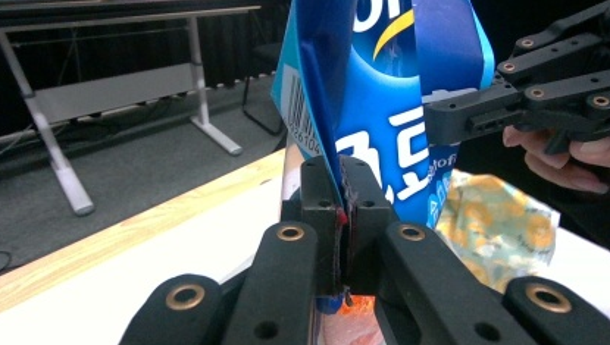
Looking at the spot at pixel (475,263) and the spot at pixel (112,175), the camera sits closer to the spot at pixel (475,263).
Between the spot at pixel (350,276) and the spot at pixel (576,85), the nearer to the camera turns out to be the spot at pixel (350,276).
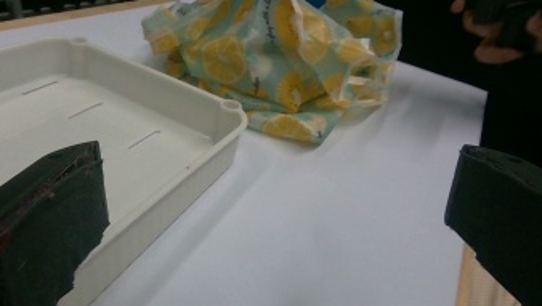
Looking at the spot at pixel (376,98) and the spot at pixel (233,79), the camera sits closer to the spot at pixel (233,79).
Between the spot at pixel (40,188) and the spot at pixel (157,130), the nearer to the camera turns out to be the spot at pixel (40,188).
